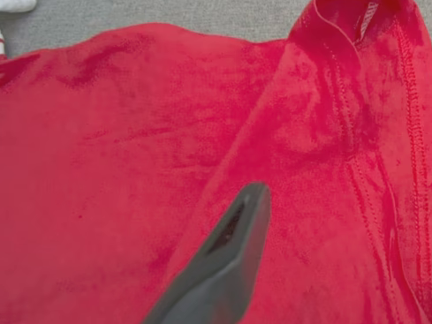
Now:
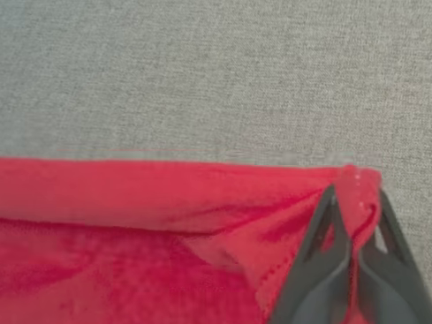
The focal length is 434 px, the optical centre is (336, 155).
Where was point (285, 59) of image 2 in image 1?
[277, 26]
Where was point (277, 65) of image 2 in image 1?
[271, 31]
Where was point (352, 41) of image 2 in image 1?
hidden
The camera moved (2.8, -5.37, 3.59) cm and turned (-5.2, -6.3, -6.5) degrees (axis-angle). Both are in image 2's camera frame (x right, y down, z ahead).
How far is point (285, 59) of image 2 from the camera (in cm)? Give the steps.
In image 1: (277, 26)
Lens distortion: small
Corrected for the turn = (277, 26) rotated by (5.2, 6.3, 6.5) degrees = (341, -20)
Shift in y = -20 - 59 = -79 px
Pixels from centre = -20 - 155 = -175 px
Depth = (focal length * move down - pixels from centre * move ahead) / shift = (434 * (-5.37) - (-175) * 3.59) / (-79) = (-2330.58 - (-628.25)) / (-79) = -1702.33 / (-79) = 21.5 cm
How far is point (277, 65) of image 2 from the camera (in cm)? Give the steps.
In image 1: (271, 31)
Lens distortion: small
Corrected for the turn = (271, 31) rotated by (5.2, 6.3, 6.5) degrees = (335, -16)
Shift in y = -16 - 65 = -81 px
Pixels from centre = -16 - 155 = -171 px
Depth = (focal length * move down - pixels from centre * move ahead) / shift = (434 * (-5.37) - (-171) * 3.59) / (-81) = (-2330.58 - (-613.89)) / (-81) = -1716.69 / (-81) = 21.2 cm
